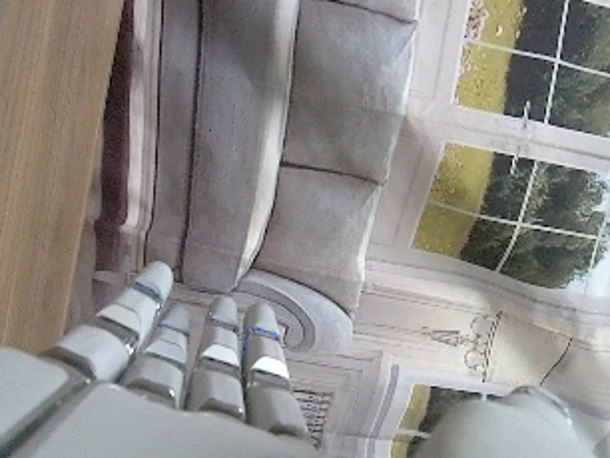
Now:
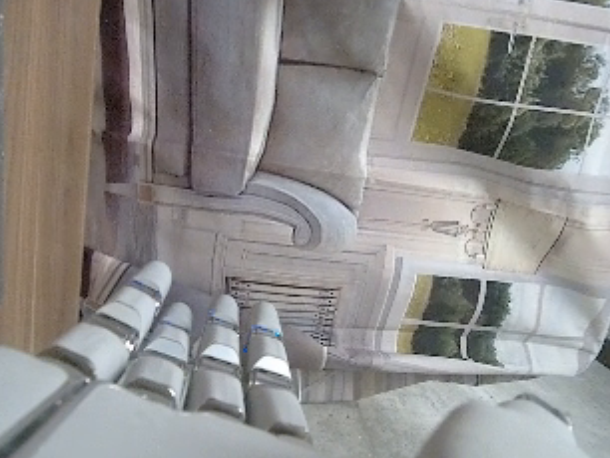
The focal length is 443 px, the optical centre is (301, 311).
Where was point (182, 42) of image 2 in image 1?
[185, 141]
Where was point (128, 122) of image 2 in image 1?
[123, 212]
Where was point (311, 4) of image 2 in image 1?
[315, 115]
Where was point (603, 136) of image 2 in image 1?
[607, 259]
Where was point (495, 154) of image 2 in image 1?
[497, 268]
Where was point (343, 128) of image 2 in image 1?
[342, 232]
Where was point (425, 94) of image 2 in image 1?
[426, 206]
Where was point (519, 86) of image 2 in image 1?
[522, 206]
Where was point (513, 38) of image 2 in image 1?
[516, 161]
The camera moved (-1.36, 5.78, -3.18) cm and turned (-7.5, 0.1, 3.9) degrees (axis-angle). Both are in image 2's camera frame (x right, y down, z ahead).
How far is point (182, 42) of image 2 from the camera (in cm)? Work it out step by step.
In image 1: (185, 141)
Lens distortion: small, but non-square pixels can throw off triangulation
Depth ≈ 60.6 cm
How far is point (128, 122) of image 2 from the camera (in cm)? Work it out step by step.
In image 1: (123, 212)
Lens distortion: small, but non-square pixels can throw off triangulation
Depth ≈ 63.0 cm
